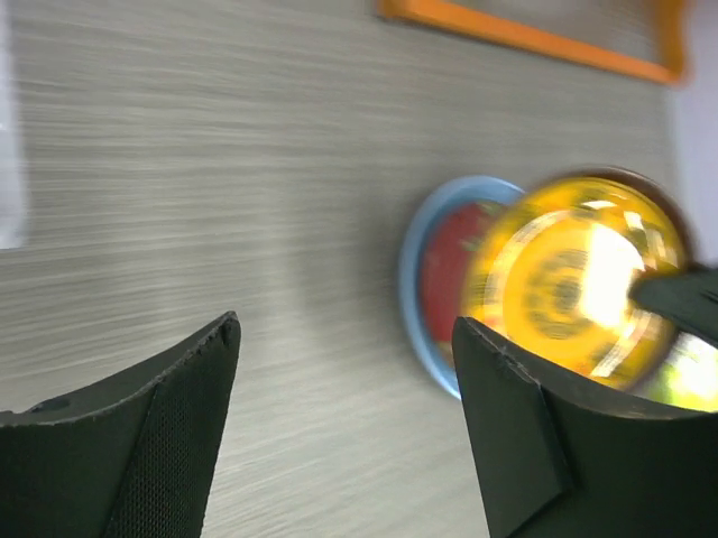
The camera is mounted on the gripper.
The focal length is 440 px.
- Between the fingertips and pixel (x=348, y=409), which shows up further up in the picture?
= the fingertips
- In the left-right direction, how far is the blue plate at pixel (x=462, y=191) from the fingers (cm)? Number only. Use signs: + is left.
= -9.1
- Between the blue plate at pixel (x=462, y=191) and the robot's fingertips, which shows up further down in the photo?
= the robot's fingertips
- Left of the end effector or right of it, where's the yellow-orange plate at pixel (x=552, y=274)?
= right
